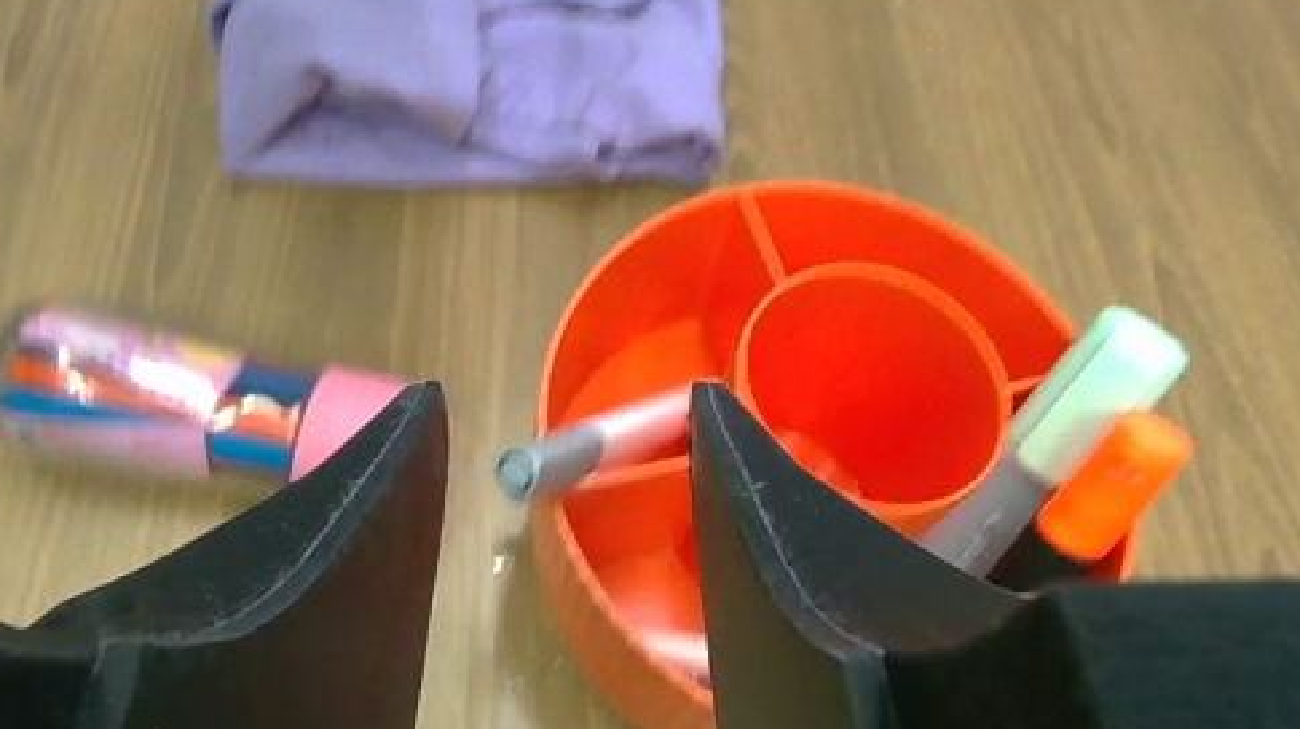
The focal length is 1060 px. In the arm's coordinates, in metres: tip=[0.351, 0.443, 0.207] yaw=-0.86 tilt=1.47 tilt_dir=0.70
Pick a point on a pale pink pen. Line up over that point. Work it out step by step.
Pale pink pen: pixel (633, 432)
Where the gripper would land: (495, 702)
Gap right in the image ≈ 0.025 m
Gap up in the image ≈ 0.039 m
Image right, in the arm's axes = (cos(yaw), sin(yaw)) = (cos(-0.86), sin(-0.86)) = (0.652, -0.758)
Image up, in the arm's axes = (-sin(yaw), cos(yaw)) = (0.758, 0.652)
Move = gap right × image right + gap up × image up = 0.025 × (0.652, -0.758) + 0.039 × (0.758, 0.652) = (0.046, 0.006) m
Target = tip + move = (0.351, 0.443) + (0.046, 0.006) = (0.397, 0.449) m
Length of the move = √(0.046² + 0.006²) = 0.046 m
Lined up already (within 0.02 m)? 0.046 ≥ 0.02, so no
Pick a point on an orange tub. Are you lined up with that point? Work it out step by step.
Orange tub: pixel (658, 320)
Where the gripper would land: (495, 702)
Gap right in the image ≈ 0.044 m
Gap up in the image ≈ 0.108 m
Image right, in the arm's axes = (cos(yaw), sin(yaw)) = (cos(-0.86), sin(-0.86)) = (0.652, -0.758)
Image up, in the arm's axes = (-sin(yaw), cos(yaw)) = (0.758, 0.652)
Move = gap right × image right + gap up × image up = 0.044 × (0.652, -0.758) + 0.108 × (0.758, 0.652) = (0.111, 0.037) m
Target = tip + move = (0.351, 0.443) + (0.111, 0.037) = (0.462, 0.480) m
Length of the move = √(0.111² + 0.037²) = 0.117 m
Lined up (within 0.02 m)? 0.117 ≥ 0.02, so no
